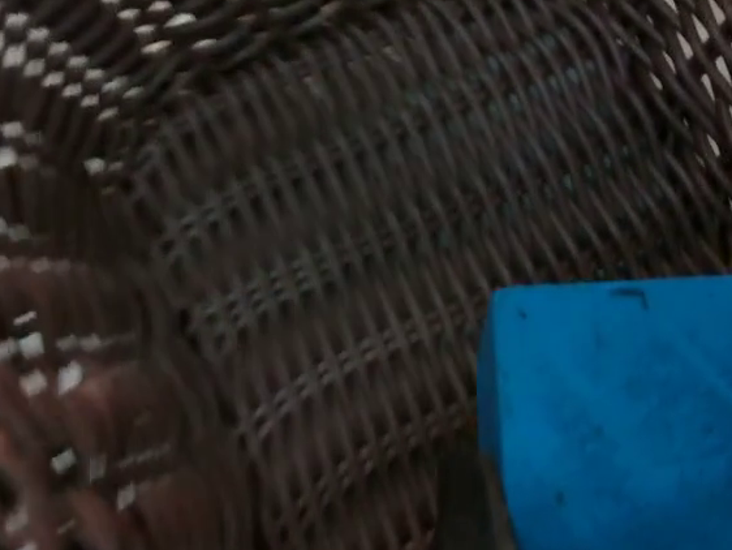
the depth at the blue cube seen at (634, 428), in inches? 4.8
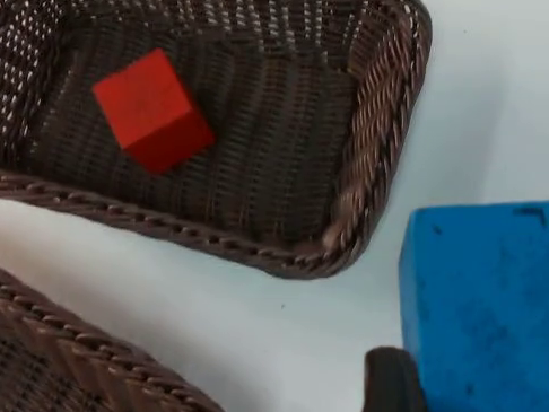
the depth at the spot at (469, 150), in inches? 17.5
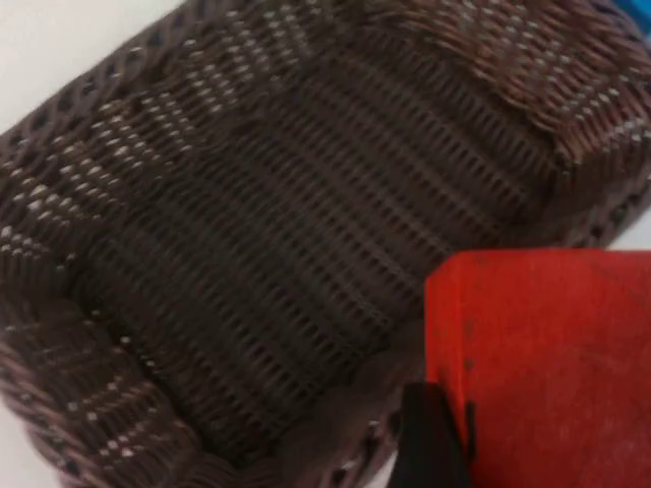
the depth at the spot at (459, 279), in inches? 3.8
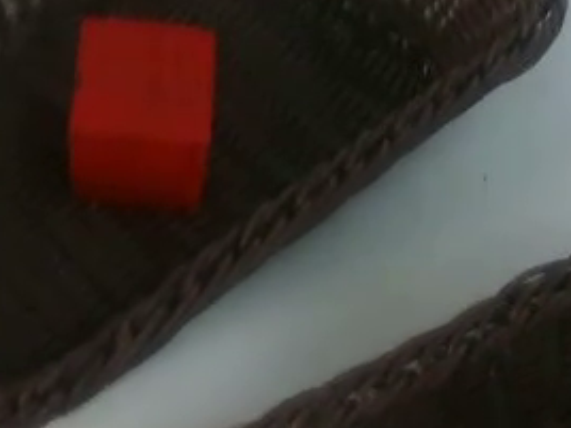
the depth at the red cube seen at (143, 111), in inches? 17.8
